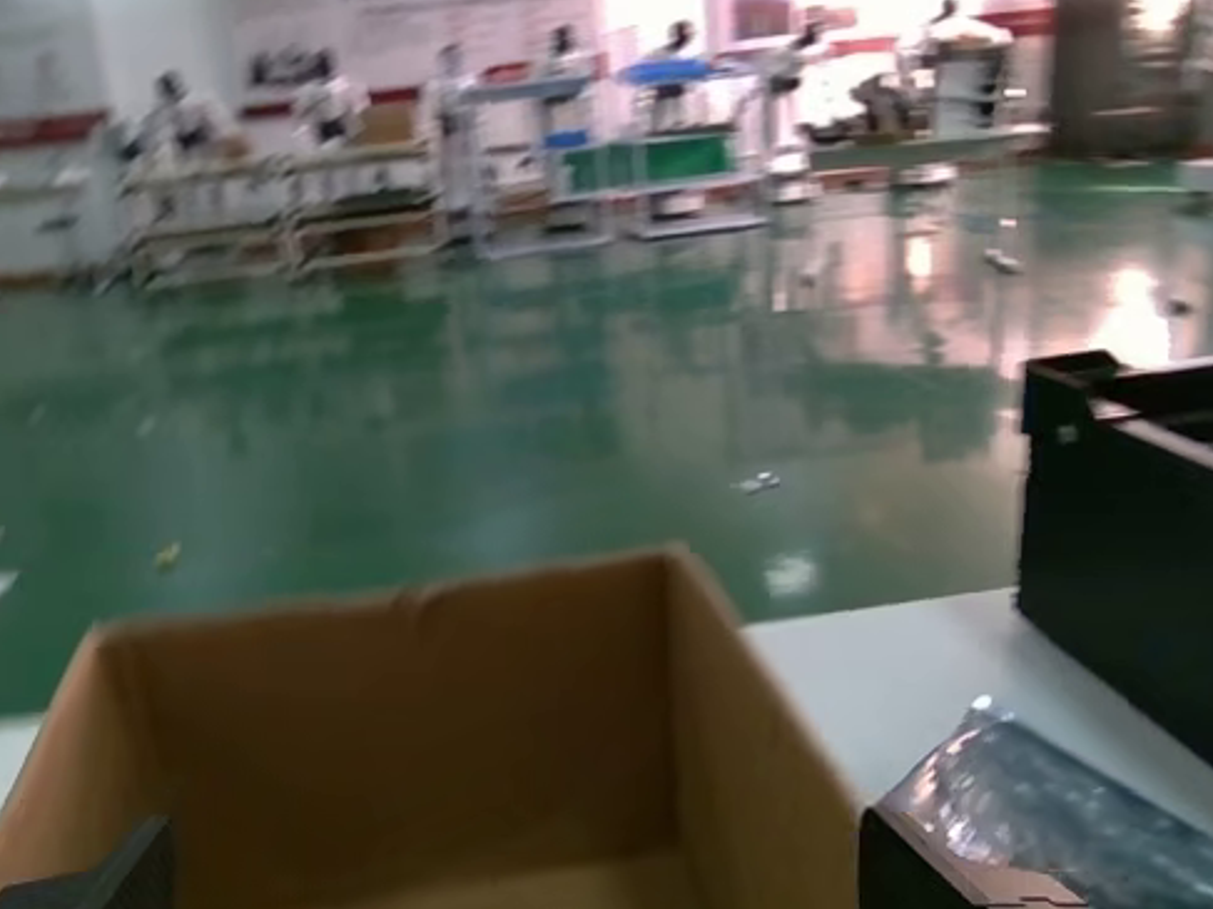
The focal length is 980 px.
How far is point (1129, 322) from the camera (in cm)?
371.8
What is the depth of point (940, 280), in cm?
479.3
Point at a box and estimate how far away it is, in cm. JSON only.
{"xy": [442, 758], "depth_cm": 42.5}
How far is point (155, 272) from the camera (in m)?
6.770
